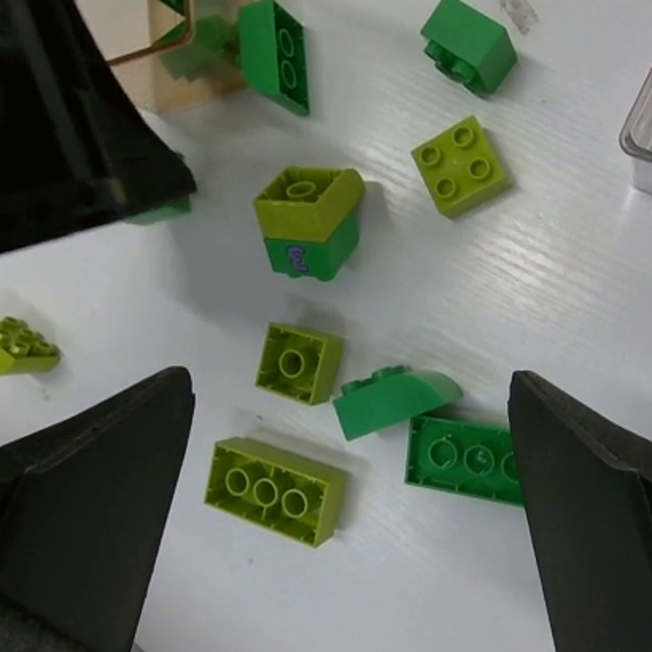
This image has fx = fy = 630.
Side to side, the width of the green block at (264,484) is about 3.6 cm.
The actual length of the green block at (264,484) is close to 6.6 cm.
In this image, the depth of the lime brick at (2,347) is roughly 35.0 cm.
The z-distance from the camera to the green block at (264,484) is 29.8 cm.
